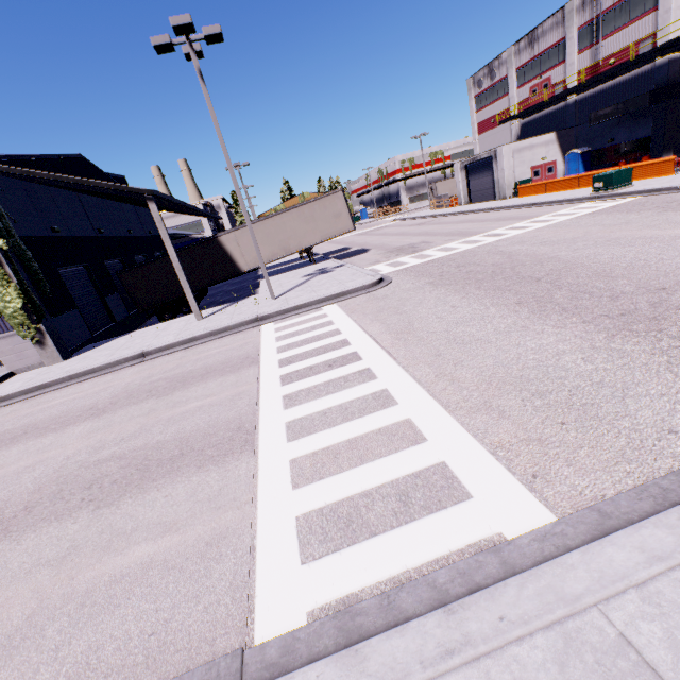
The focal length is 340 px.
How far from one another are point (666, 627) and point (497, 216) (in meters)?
27.5

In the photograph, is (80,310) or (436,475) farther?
(80,310)

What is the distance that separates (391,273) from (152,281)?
15.6m

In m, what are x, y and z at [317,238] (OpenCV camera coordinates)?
(-1.55, -6.86, 23.00)

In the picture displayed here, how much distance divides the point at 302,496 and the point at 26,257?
1667 cm

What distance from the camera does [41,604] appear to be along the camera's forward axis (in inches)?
144

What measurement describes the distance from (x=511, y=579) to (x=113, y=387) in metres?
11.1

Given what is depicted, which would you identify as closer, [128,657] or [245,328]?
[128,657]

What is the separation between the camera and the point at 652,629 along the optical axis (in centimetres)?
207

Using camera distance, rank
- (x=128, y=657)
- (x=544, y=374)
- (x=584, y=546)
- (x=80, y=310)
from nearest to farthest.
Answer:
(x=584, y=546), (x=128, y=657), (x=544, y=374), (x=80, y=310)

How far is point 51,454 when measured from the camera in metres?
7.00

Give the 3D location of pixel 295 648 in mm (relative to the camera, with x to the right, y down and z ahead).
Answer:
(-340, 2383, 2625)

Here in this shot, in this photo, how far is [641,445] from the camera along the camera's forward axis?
3.63 metres

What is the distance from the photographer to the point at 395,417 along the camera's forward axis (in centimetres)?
521

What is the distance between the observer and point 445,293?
1048 cm

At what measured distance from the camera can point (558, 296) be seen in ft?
26.2

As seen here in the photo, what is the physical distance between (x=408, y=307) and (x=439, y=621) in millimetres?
8407

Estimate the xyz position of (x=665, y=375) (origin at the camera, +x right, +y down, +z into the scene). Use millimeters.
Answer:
(4355, 476, 4547)

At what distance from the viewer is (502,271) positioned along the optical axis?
11211 millimetres

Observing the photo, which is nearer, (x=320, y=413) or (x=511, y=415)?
(x=511, y=415)

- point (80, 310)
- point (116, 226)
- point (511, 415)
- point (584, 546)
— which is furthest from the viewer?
point (116, 226)

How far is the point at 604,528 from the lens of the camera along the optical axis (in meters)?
2.87

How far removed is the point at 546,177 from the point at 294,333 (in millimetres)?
36208
